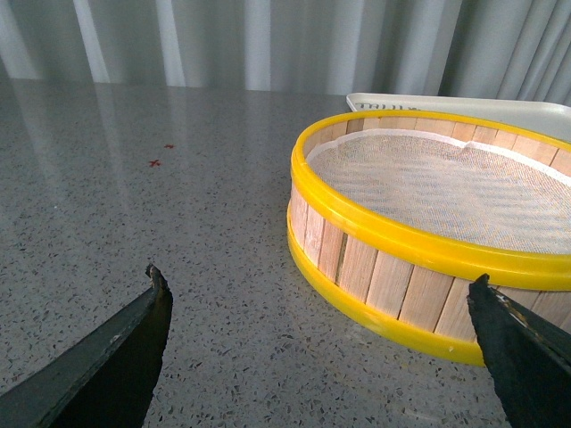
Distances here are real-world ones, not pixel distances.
Prompt: What's the as-the-crow-flies distance from the point at <193, 144> to the point at <64, 168>?
Response: 13.6cm

Prompt: camera to the point at <64, 168> distance pls
Response: 35.6cm

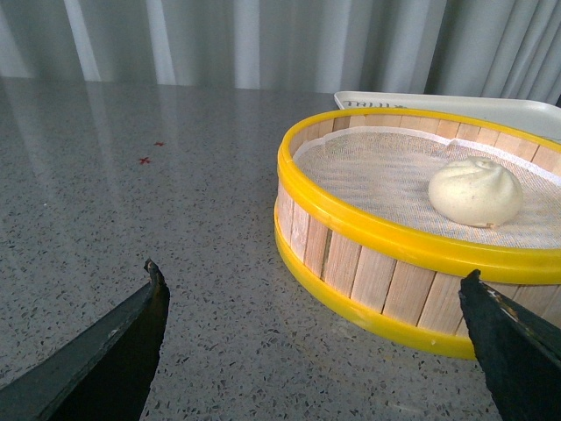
Prompt: What's the as-the-crow-flies distance from the point at <341, 119> to the point at <407, 182>?
Response: 8.3cm

Prompt: camera to the point at <79, 321> distance pls
Response: 18.9cm

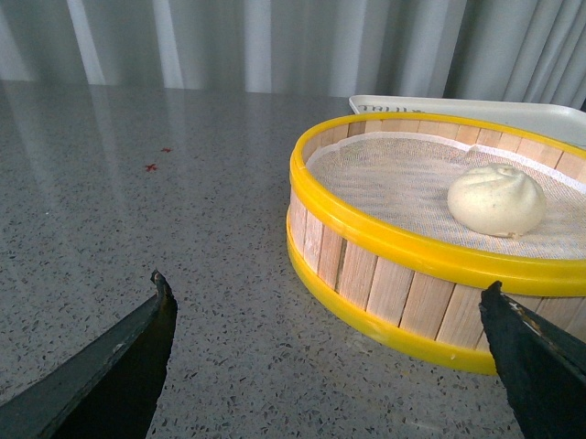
Prompt: What's the as-the-crow-flies distance from the point at <87, 58> to the point at <547, 414>?
Response: 76.6cm

Prompt: camera to the point at <280, 91> distance pls
Response: 67.1cm

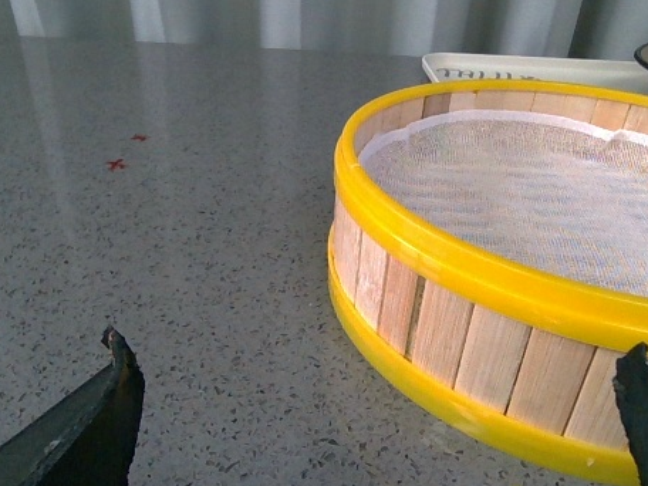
Prompt: What's the as-the-crow-flies distance from the point at <206, 225> to the point at <111, 427>?
Response: 23.1cm

Prompt: camera to the point at <104, 188> distance pls
Response: 34.5cm

